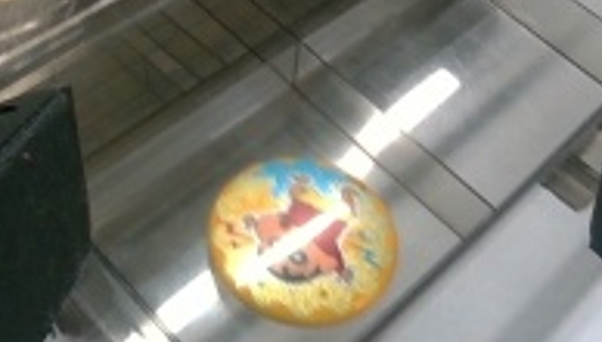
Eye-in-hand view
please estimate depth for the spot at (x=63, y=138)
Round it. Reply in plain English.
The z-distance from the camera to the spot at (x=63, y=138) is 0.10 m.
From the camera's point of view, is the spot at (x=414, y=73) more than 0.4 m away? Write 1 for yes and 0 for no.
0
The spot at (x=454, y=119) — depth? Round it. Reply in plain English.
From the look of it, the spot at (x=454, y=119) is 0.27 m from the camera.
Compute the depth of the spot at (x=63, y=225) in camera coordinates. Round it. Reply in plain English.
The z-distance from the camera to the spot at (x=63, y=225) is 0.10 m.
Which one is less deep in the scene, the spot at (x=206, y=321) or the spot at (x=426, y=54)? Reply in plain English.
Of the spot at (x=426, y=54) and the spot at (x=206, y=321), the one nearer the lens is the spot at (x=206, y=321).
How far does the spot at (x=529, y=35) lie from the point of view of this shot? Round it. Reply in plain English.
The spot at (x=529, y=35) appears at a camera distance of 0.30 m.
